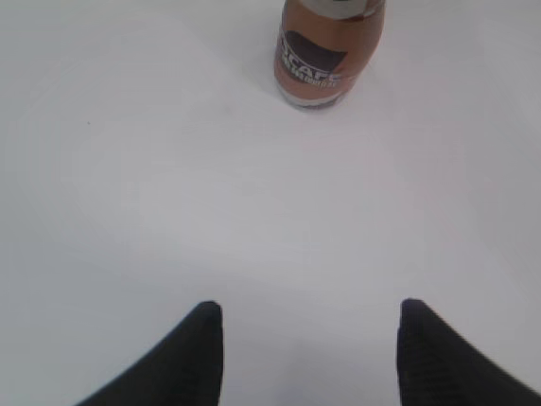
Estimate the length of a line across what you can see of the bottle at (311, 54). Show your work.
Physical size ≈ 5.5 cm
Opposite edges: (276, 54), (372, 54)
Apparent size = 372 - 276 = 96 px
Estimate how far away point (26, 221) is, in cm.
27.6
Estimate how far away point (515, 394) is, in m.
0.08
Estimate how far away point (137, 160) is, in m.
0.29
